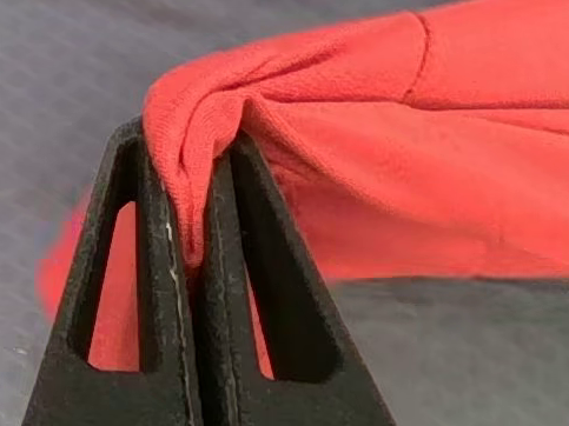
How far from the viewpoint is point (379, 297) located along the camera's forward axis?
24.2 cm

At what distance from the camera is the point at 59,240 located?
223mm

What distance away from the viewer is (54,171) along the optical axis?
0.225 m

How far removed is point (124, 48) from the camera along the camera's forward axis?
236 mm

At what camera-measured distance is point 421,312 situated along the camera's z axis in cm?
24.4

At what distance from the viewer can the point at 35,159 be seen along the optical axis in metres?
0.224
